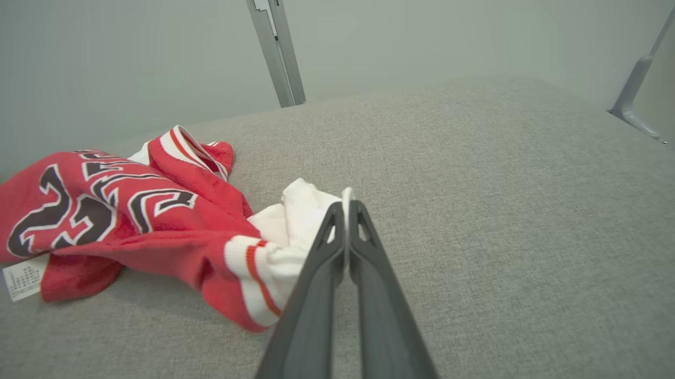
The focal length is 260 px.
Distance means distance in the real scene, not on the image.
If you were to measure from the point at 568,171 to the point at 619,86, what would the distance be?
2.910 ft

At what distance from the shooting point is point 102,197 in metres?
0.142

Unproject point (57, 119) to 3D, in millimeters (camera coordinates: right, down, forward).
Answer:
(-782, -192, 689)

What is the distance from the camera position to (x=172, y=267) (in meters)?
0.131

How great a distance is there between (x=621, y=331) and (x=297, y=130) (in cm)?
31.8

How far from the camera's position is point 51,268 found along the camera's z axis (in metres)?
0.175

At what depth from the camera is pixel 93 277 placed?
0.182 metres

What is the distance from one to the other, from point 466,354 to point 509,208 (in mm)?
112

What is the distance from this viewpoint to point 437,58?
66.9cm

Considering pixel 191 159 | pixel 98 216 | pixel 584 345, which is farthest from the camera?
pixel 191 159

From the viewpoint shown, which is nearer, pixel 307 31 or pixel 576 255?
pixel 576 255

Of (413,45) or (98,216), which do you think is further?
(413,45)

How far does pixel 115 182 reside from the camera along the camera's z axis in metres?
0.141

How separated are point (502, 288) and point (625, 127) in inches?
9.96

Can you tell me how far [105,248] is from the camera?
0.439ft

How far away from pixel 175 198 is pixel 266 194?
0.107 meters

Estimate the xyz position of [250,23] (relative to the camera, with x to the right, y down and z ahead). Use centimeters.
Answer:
(-19.7, -37.8, 59.0)

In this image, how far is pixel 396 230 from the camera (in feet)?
0.634

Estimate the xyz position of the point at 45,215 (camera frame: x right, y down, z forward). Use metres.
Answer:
(-0.192, 0.018, 0.162)

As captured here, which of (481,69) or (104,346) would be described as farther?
(481,69)

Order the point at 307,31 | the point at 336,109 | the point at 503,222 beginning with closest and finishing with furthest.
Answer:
the point at 503,222, the point at 336,109, the point at 307,31

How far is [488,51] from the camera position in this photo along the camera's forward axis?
66.2 cm

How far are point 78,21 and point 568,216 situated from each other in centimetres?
92.4
